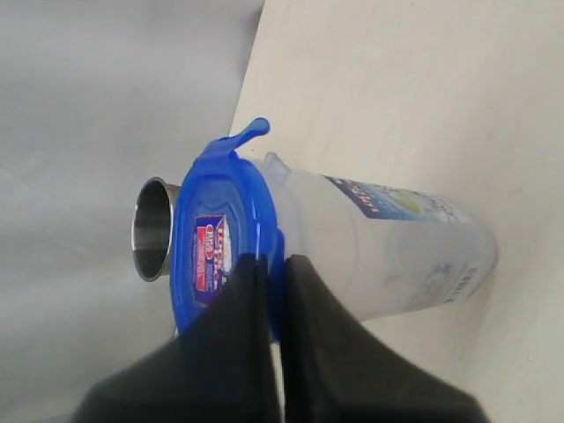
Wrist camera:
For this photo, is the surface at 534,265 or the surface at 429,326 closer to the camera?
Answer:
the surface at 534,265
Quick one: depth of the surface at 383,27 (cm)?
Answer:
Roughly 33.5 centimetres from the viewpoint.
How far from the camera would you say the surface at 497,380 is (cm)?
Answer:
Looks like 25.1 centimetres.
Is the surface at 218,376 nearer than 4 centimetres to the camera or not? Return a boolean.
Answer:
false
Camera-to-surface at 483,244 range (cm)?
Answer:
Roughly 24.5 centimetres.
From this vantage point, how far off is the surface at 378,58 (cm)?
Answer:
Its depth is about 33.8 centimetres.
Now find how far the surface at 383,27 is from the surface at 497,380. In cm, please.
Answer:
Straight line: 25.3 centimetres.
